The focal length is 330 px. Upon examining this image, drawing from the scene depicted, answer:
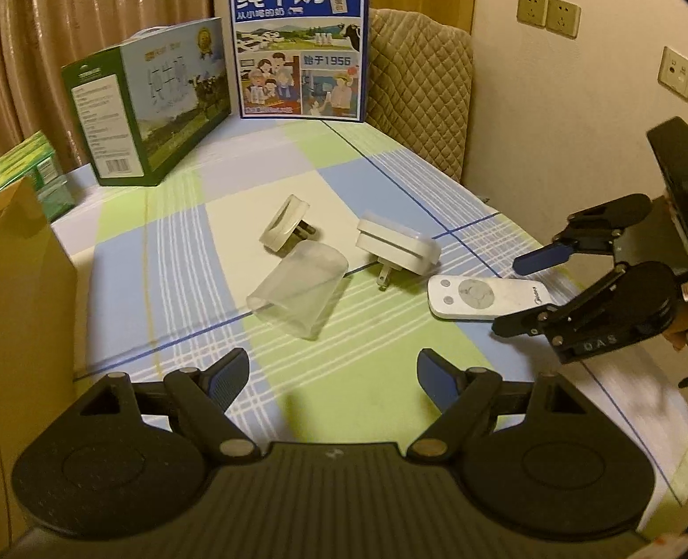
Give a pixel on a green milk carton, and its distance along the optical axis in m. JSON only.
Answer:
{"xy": [153, 110], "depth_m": 0.329}

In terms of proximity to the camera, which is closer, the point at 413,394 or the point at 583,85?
the point at 413,394

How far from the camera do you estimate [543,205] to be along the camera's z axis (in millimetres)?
731

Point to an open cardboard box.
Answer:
(20, 278)

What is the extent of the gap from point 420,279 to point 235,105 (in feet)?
1.703

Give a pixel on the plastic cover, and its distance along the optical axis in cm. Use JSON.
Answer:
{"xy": [297, 292], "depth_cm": 25.9}

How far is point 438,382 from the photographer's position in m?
0.114

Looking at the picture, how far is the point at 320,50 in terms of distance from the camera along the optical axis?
42.2 centimetres

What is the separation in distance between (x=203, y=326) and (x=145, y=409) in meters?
0.164

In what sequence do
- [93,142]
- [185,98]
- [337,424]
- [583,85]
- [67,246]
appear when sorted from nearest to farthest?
[337,424] < [67,246] < [93,142] < [185,98] < [583,85]

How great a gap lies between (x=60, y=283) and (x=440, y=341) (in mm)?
335

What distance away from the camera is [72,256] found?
286 millimetres

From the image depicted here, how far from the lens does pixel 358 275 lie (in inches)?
11.12

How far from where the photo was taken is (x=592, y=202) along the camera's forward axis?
59.8cm

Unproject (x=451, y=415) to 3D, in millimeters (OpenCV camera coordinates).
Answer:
(26, 33, 73)

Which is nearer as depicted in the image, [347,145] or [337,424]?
[337,424]

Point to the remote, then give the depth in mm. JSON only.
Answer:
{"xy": [479, 298], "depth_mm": 247}

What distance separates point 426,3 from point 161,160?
669 mm

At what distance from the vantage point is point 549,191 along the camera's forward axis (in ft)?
2.284

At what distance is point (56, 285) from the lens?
0.210 meters

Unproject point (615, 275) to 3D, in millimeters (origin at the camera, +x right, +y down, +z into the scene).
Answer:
(165, -1, 150)
